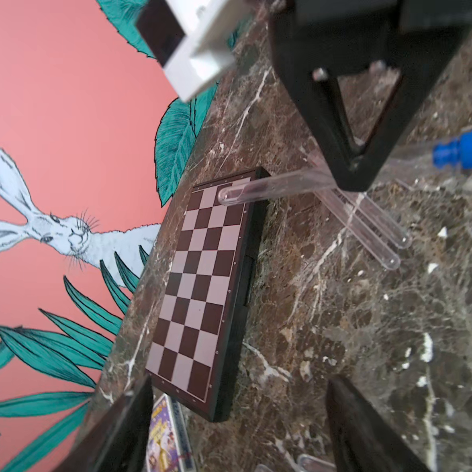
(1) What three-part shift, in the hand's frame, reaches the blue stopper at (464, 149) (inches)? Tell me briefly.
Solution: That's 4.0 inches to the right, 2.6 inches up and 2.4 inches forward.
